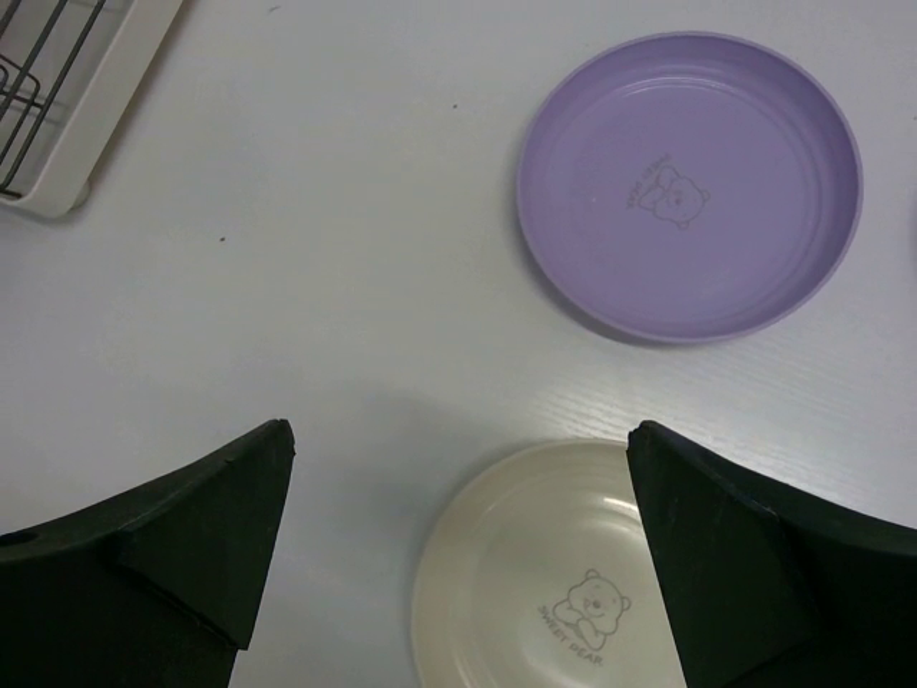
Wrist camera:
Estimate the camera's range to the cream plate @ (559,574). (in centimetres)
~33 centimetres.
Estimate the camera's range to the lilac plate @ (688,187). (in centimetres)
~36 centimetres.
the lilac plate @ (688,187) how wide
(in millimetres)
~199 millimetres.
